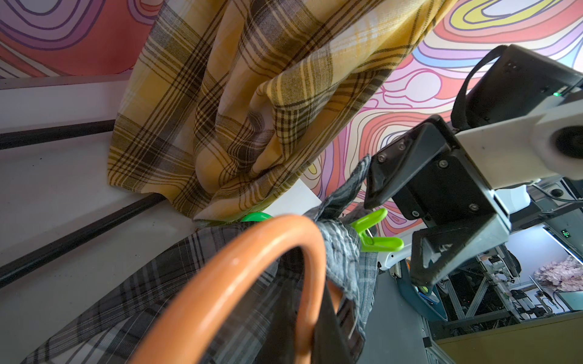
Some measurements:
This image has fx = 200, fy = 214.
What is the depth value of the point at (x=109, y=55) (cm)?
45.9cm from the camera.
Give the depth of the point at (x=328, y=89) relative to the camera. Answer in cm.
I'd say 18.1cm.
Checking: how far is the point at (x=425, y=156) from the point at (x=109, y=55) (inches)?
Close to 25.5in.
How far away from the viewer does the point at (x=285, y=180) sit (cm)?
Somewhere near 25.2cm.
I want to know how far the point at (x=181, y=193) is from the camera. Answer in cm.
It's roughly 38.8cm from the lens.
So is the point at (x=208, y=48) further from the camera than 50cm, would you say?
No.
